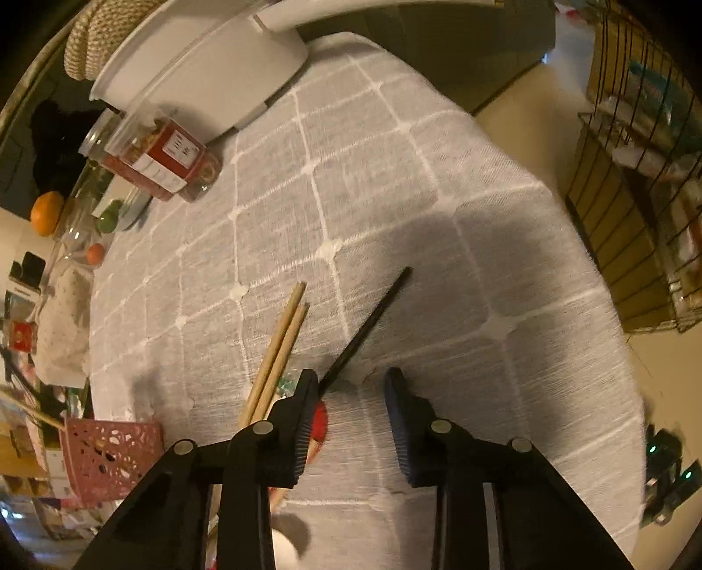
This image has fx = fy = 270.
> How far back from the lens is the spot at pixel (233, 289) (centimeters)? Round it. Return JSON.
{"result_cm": 17}
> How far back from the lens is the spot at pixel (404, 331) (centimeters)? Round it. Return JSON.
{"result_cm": 13}
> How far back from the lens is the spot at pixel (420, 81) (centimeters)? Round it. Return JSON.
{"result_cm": 15}
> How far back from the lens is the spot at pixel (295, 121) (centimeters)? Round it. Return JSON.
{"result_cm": 19}
